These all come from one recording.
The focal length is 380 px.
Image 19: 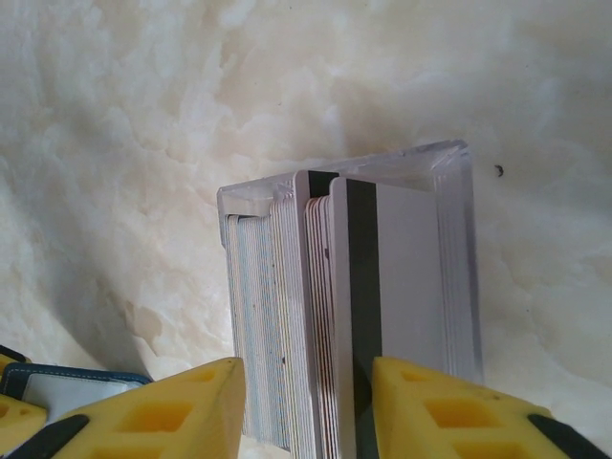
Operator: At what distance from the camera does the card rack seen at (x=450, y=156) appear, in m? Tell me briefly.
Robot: Its depth is about 0.154 metres.
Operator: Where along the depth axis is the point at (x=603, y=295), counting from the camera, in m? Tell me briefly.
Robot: It's about 0.132 metres away.
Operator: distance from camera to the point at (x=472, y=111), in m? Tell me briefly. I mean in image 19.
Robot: 0.149 metres.
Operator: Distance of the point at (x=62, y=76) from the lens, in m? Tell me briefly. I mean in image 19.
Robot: 0.288 metres or so.
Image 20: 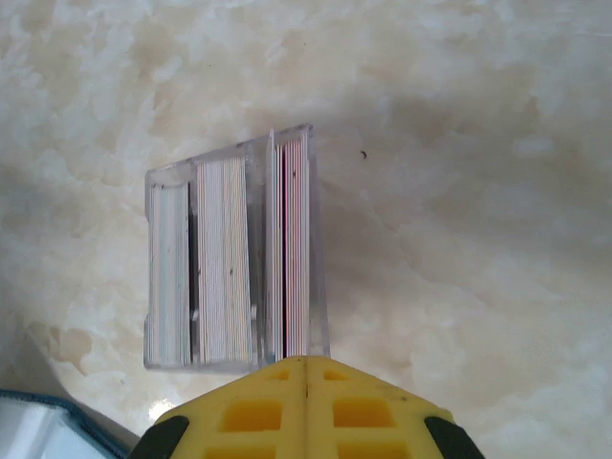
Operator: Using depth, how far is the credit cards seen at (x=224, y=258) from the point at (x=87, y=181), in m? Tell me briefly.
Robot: Roughly 0.178 metres in a straight line.
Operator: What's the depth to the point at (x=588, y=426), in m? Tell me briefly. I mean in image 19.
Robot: 0.136 metres.
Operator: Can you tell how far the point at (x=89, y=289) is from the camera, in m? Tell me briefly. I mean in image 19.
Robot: Depth: 0.287 metres.
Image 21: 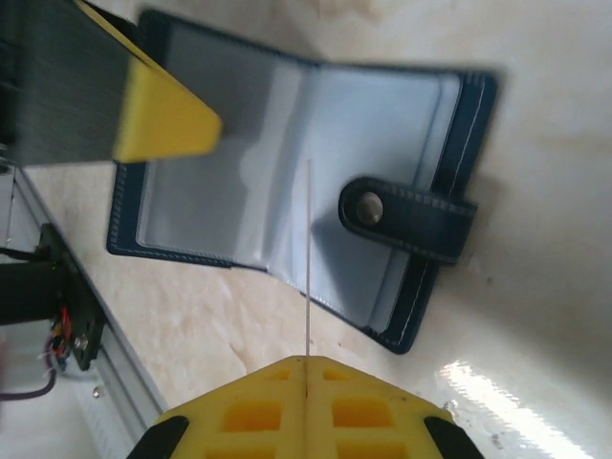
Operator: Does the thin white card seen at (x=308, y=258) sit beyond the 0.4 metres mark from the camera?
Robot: Nope.
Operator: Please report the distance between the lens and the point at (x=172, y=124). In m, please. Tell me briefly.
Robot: Depth: 0.136 metres.
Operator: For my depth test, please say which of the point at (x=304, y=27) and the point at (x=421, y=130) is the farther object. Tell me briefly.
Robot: The point at (x=304, y=27) is deeper.
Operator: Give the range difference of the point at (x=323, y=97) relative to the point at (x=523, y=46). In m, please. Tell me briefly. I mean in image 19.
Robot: Around 0.042 metres deeper.
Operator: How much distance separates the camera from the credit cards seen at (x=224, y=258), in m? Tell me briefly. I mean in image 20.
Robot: I'd estimate 0.158 metres.
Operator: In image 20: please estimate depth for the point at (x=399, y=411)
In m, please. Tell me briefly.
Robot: Estimated at 0.065 metres.
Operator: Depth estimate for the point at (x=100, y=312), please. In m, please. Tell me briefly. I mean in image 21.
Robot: Estimated at 0.351 metres.
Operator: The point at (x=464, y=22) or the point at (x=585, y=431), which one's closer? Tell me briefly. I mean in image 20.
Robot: The point at (x=585, y=431), by the look of it.
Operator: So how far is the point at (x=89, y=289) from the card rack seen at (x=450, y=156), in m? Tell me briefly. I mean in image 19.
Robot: Best guess: 0.272 metres.
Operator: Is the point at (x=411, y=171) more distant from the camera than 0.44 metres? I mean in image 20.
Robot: Nope.
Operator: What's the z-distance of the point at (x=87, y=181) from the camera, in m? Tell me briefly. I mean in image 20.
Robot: Close to 0.274 metres.
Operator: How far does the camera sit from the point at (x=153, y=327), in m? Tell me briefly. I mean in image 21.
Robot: Close to 0.284 metres.
